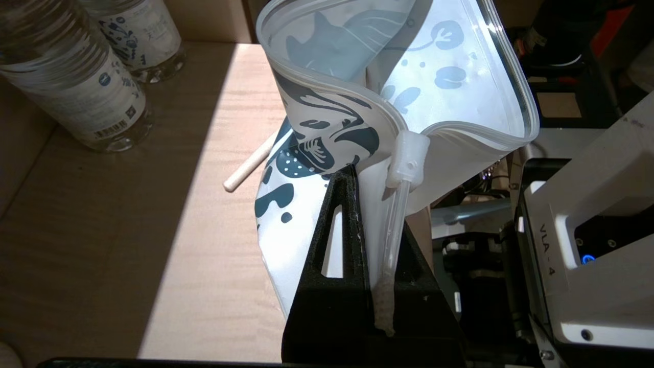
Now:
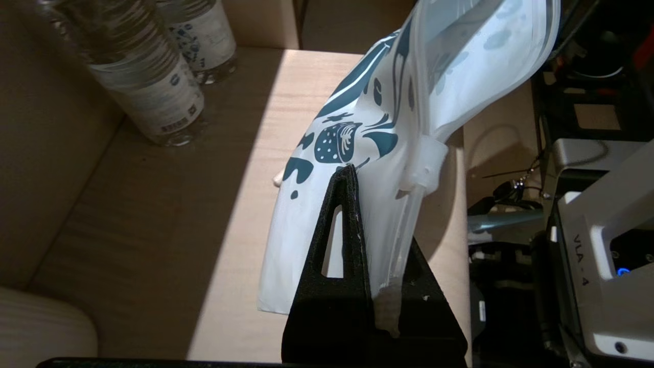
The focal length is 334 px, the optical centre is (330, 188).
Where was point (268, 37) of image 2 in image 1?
[218, 30]
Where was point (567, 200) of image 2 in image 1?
[532, 190]
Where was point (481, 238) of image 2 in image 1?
[454, 229]
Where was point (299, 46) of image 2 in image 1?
[251, 39]
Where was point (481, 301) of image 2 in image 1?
[456, 292]
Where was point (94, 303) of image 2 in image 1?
[20, 334]
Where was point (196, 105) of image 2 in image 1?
[136, 106]
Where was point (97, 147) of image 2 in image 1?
[26, 156]
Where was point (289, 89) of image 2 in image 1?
[241, 85]
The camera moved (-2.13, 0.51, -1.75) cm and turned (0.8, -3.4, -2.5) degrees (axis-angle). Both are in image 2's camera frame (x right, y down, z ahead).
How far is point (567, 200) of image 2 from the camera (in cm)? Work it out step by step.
Match in image 1: (532, 190)
Lens distortion: small
With the camera's turn undone = (532, 190) rotated by (-0.8, 3.4, 2.5) degrees = (560, 204)
Disparity in x = 560 - 567 = -7 px, too small to triangulate
Depth: about 44.0 cm
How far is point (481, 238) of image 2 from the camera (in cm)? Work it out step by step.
Match in image 1: (454, 229)
Lens distortion: small
With the camera's turn undone = (454, 229) rotated by (-0.8, 3.4, 2.5) degrees = (475, 241)
Disparity in x = 475 - 481 = -6 px, too small to triangulate
Depth: about 80.1 cm
